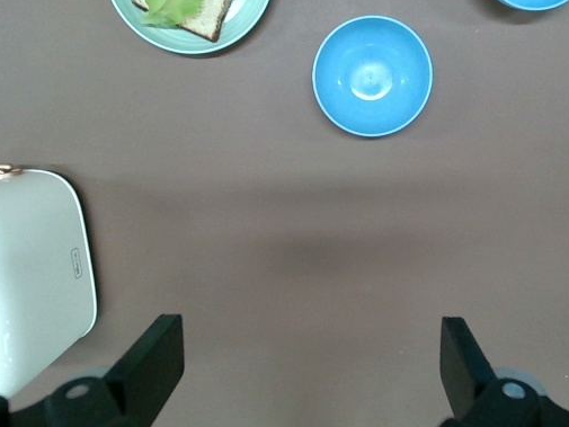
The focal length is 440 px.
### Report the distance the white appliance at (36, 281) lies ahead of the fingertips along the gripper's heading. [centimeters] Number only.
29.1

### The white appliance at (36, 281) right of the gripper?
no

